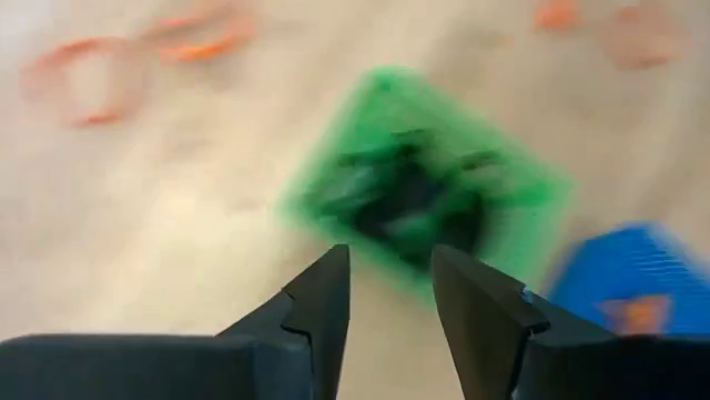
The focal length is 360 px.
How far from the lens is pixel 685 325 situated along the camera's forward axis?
279mm

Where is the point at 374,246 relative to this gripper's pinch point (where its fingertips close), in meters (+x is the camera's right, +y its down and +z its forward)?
(0.001, 0.010, 0.136)

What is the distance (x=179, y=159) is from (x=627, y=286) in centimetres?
36.2

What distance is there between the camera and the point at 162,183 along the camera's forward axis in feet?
0.816

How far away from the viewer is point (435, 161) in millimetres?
257

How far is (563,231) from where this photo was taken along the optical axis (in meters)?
0.300

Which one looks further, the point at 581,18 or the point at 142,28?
the point at 581,18

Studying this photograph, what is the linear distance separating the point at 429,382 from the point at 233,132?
0.767ft

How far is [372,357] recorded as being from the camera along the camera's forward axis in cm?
25.9

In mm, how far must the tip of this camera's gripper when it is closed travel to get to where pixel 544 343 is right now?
58

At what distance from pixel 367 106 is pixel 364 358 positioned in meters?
0.178

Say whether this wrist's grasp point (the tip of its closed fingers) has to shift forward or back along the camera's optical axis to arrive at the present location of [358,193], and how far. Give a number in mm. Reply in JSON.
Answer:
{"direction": "forward", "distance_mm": 142}

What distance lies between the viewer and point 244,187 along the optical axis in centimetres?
25.8

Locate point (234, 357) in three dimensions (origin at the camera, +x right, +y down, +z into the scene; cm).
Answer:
(-1.2, 1.5, 3.5)

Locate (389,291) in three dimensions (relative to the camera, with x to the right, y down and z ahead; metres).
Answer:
(0.024, 0.066, 0.268)

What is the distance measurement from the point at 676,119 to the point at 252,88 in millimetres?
386

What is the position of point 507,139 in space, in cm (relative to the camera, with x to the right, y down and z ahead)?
(12.6, -5.4, 30.2)

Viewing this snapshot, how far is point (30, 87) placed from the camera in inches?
9.50

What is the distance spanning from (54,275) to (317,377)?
0.252 meters

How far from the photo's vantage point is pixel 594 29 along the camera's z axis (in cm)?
33.2

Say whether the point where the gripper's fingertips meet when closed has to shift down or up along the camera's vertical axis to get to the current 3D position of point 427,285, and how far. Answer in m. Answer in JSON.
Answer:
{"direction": "down", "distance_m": 0.035}

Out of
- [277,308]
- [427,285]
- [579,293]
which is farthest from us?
[579,293]

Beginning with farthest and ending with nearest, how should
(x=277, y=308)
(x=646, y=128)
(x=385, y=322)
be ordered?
1. (x=646, y=128)
2. (x=385, y=322)
3. (x=277, y=308)

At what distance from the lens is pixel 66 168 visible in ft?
0.784

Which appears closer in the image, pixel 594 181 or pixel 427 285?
pixel 427 285

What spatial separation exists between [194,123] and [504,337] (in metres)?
0.254

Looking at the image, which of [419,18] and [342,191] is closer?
[342,191]
